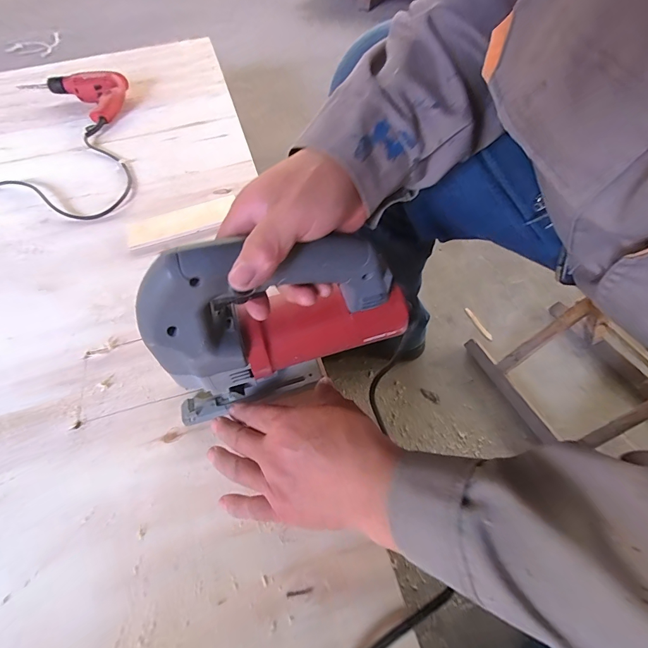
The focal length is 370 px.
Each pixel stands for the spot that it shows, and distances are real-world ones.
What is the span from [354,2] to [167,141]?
205.2 cm

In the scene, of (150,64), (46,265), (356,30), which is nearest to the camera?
(46,265)

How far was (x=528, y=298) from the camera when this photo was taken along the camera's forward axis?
2.683ft

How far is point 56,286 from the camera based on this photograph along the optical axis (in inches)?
20.91

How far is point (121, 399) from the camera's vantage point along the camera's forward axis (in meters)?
0.419

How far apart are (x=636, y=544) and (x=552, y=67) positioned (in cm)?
23.4

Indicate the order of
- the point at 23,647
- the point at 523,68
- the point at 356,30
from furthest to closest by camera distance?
the point at 356,30 → the point at 23,647 → the point at 523,68

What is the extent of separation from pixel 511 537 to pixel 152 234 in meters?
0.576

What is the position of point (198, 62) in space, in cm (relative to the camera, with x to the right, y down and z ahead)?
(-36.4, -75.8, 102.8)

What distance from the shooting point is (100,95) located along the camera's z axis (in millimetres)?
845

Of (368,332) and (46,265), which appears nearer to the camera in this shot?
(368,332)

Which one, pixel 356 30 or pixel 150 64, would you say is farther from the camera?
pixel 356 30

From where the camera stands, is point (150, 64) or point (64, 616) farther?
point (150, 64)

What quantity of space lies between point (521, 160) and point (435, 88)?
13.8 cm

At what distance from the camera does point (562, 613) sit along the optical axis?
18.1 cm

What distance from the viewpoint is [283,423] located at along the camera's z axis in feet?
0.996

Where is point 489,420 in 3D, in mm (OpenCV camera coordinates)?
(282, 163, 657)

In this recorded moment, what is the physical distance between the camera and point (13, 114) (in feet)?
2.954

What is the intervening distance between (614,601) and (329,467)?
16.4 centimetres

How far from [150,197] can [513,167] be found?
0.572 metres

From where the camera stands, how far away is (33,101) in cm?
92.0

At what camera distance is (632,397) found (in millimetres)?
664

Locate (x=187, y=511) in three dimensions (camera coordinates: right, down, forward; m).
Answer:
(-0.128, 0.175, 0.354)
